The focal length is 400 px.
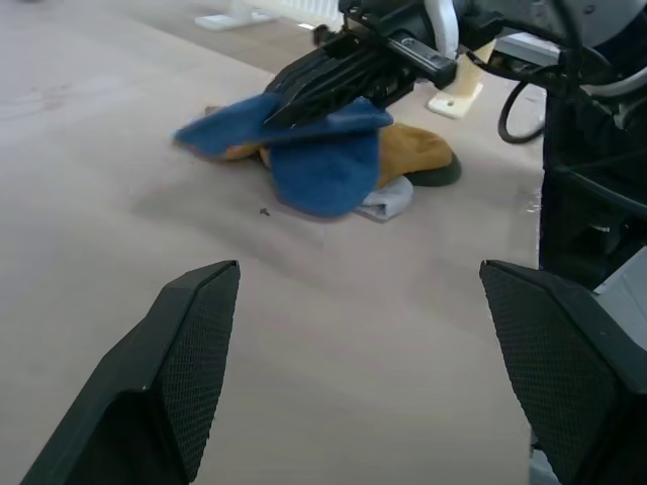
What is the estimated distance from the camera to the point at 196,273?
0.302ft

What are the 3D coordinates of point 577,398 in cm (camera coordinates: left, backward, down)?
(-4.3, -6.6, 2.6)

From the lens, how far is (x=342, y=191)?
0.260m

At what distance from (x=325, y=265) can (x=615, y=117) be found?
254mm

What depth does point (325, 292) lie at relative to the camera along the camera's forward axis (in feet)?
0.700

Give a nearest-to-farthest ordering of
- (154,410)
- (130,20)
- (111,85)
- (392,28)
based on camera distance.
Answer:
(154,410), (392,28), (111,85), (130,20)

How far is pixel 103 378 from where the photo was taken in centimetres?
6.1

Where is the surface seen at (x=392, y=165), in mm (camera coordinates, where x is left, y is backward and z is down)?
(-52, -299, -60)

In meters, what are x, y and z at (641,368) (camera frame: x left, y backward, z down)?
(-0.048, -0.060, 0.019)

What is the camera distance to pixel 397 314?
0.211 m

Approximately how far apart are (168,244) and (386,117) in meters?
0.167

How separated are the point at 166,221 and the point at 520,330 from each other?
20.3cm

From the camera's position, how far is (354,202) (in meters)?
0.262

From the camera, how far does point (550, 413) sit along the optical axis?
7.3 centimetres

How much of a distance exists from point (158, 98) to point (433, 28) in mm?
244

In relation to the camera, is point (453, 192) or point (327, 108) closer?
point (327, 108)

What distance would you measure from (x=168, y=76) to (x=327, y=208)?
0.248 meters

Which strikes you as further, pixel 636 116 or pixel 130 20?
pixel 130 20

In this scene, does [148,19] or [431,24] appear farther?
[148,19]

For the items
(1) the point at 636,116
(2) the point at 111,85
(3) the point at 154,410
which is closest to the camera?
(3) the point at 154,410

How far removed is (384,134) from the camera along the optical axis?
1.113ft

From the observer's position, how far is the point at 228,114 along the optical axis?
241 mm
